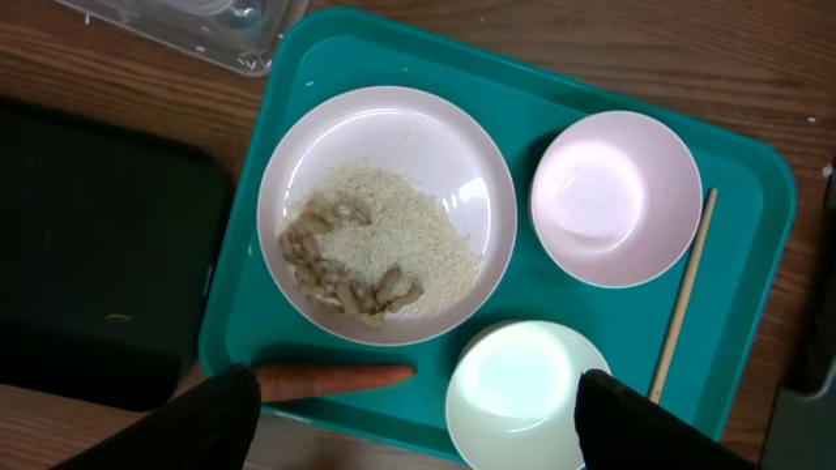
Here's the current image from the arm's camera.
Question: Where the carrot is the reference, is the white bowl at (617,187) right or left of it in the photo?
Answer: right

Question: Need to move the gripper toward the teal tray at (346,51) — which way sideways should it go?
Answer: left

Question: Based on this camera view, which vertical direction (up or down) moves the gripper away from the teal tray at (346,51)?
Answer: down

